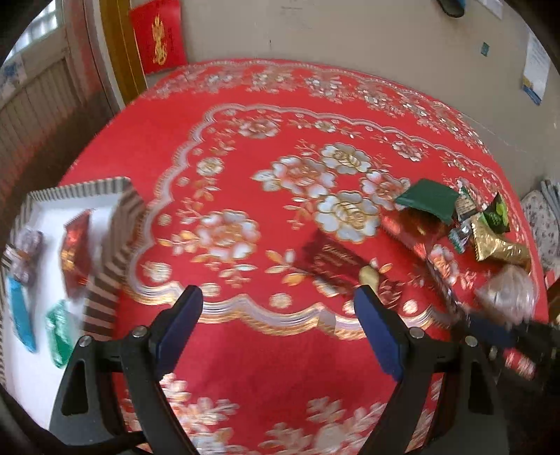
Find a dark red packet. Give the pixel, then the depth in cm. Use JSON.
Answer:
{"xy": [333, 263], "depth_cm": 15.6}

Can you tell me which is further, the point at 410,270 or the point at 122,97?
the point at 122,97

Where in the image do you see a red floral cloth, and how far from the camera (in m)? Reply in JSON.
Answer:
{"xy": [263, 367], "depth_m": 0.117}

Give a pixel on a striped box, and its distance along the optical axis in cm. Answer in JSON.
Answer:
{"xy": [108, 245], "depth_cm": 12.1}

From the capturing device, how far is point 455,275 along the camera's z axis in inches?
5.96

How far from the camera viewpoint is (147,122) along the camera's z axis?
25.6 cm

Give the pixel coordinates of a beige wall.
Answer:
(315, 31)

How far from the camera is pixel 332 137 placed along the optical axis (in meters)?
0.239

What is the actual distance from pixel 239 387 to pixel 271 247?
0.337ft

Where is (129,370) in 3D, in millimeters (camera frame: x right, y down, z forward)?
(-48, 45, 46)

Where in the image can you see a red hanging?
[159,35]

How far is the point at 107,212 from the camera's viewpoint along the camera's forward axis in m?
0.165

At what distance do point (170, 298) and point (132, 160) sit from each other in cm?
18.6

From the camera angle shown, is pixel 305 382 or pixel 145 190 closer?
pixel 305 382

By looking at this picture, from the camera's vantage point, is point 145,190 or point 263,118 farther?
point 263,118

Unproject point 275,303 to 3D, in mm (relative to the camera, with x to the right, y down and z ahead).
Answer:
(-1, 49, 139)

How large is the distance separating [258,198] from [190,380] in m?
0.153

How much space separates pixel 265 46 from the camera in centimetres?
40.0

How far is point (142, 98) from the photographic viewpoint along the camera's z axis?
0.314 meters

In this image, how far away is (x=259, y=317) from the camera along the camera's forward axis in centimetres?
13.4

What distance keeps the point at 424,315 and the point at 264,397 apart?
136mm

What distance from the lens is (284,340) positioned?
0.127m
